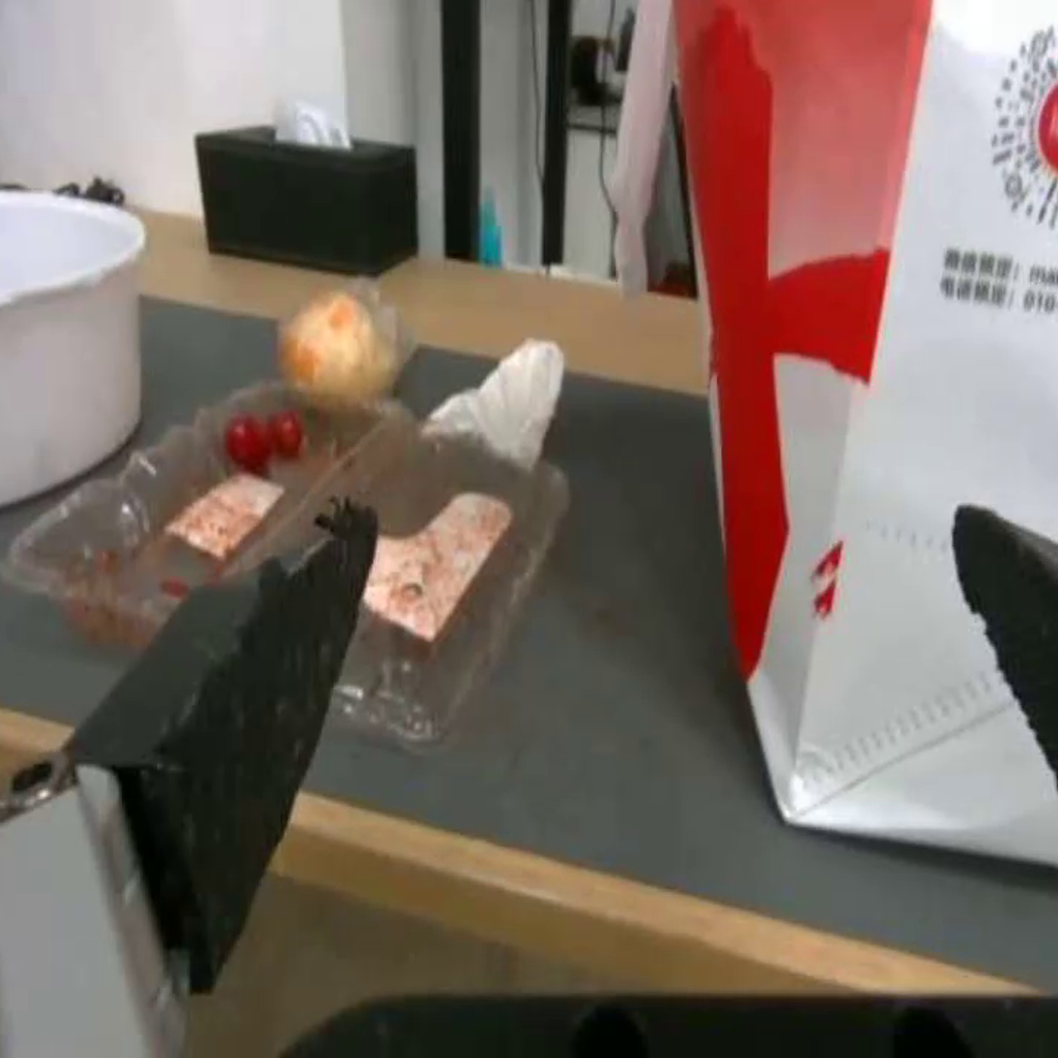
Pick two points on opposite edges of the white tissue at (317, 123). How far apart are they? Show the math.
Real size ≈ 8.0 cm
Opposite edges: (274, 119), (344, 127)
Size in the image = √((344 − 274)² + (127 − 119)²) = 70 px
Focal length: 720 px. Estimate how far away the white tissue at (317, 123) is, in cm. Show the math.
Depth = focal length × real size / size in the image = 720 × 8.0 / 70 = 82.3 cm
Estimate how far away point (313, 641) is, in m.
0.103
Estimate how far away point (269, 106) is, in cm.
87.0
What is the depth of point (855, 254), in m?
0.230
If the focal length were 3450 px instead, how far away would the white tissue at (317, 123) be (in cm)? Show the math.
Depth = focal length × real size / size in the image = 3450 × 8.0 / 70 = 394.3 cm
